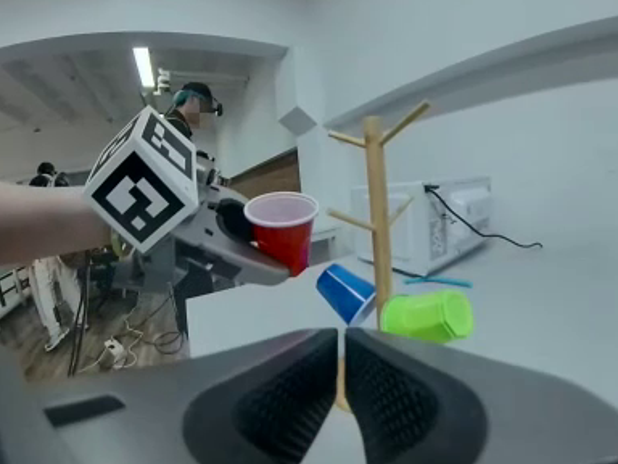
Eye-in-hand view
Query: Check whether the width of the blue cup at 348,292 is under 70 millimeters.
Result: yes
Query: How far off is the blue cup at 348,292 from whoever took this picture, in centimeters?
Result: It's 29.9 centimeters away.
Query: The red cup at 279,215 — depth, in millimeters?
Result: Approximately 262 millimeters.
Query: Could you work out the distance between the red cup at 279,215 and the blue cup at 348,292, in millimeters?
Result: Close to 133 millimeters.
